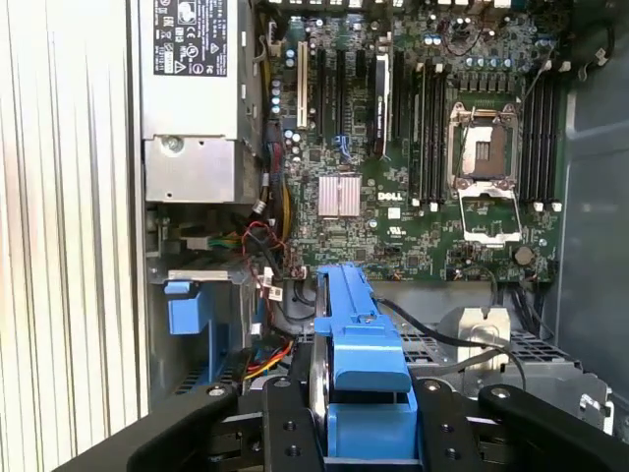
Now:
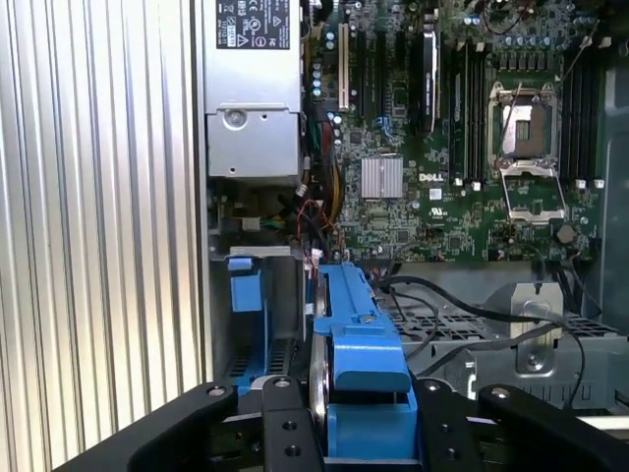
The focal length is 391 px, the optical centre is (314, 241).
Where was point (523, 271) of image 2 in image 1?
[482, 292]
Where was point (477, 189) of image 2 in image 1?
[434, 209]
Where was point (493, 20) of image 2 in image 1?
[455, 40]
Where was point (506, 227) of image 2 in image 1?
[464, 248]
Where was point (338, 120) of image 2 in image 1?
[297, 138]
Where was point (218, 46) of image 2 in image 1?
[155, 72]
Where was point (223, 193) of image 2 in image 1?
[166, 215]
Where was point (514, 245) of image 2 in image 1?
[472, 265]
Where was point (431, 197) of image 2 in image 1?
[390, 216]
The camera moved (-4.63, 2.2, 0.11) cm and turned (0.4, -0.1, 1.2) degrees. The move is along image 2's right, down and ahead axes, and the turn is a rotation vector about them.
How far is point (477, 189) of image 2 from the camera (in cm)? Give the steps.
In image 1: (434, 209)
Lens distortion: small
With the camera's turn undone = (434, 209) rotated by (-0.4, 0.1, -1.2) degrees = (434, 209)
Shift in x = 434 - 477 = -43 px
Pixels from centre = 434 - 314 = 120 px
Depth = (focal length * move right - pixels from centre * move ahead) / shift = (391 * (-4.63) - 120 * 0.11) / (-43) = (-1810.33 - 13.2) / (-43) = -1823.53 / (-43) = 42.4 cm
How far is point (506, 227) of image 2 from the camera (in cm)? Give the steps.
In image 1: (464, 248)
Lens distortion: small
With the camera's turn undone = (464, 248) rotated by (-0.4, 0.1, -1.2) degrees = (465, 248)
Shift in x = 465 - 506 = -41 px
Pixels from centre = 465 - 314 = 151 px
Depth = (focal length * move right - pixels from centre * move ahead) / shift = (391 * (-4.63) - 151 * 0.11) / (-41) = (-1810.33 - 16.61) / (-41) = -1826.94 / (-41) = 44.6 cm
